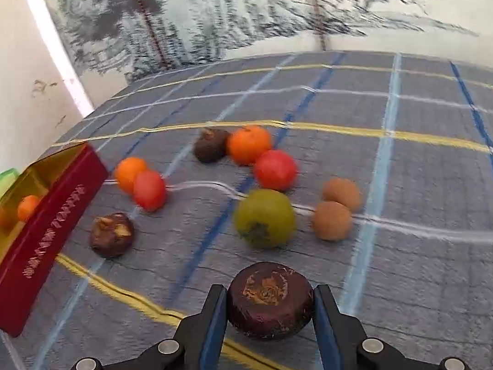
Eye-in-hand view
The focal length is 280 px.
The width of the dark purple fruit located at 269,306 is 34 millimetres.
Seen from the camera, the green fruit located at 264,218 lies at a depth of 160 millimetres.
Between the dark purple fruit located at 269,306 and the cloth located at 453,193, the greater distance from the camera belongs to the cloth.
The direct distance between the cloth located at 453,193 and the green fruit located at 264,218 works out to 141 millimetres.
